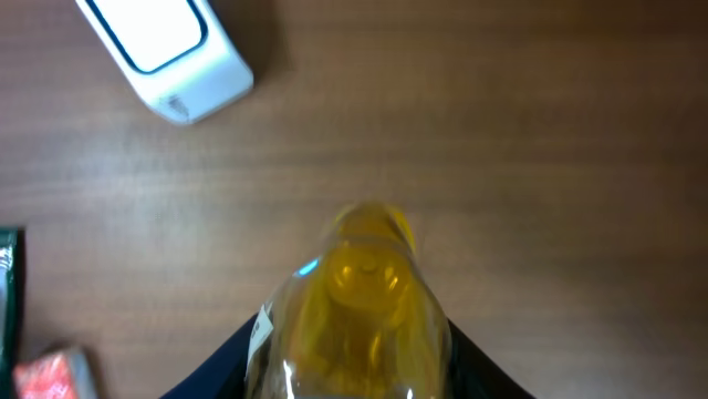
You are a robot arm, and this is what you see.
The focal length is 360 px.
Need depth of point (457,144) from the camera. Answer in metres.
Somewhere near 0.346 m.
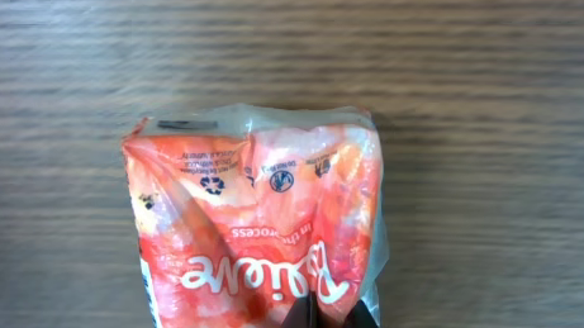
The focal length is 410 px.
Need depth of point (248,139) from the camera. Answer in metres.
Somewhere near 0.082 m.
